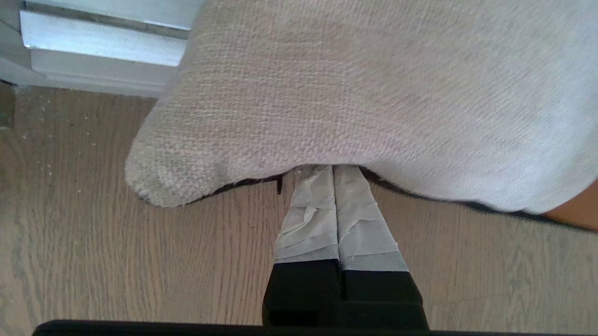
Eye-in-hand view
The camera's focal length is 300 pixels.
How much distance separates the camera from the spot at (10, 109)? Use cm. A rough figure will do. 24 cm or so.
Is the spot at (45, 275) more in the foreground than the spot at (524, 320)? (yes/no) Yes
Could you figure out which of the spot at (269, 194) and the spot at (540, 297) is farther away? The spot at (540, 297).
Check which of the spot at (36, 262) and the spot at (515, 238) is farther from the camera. The spot at (515, 238), by depth.
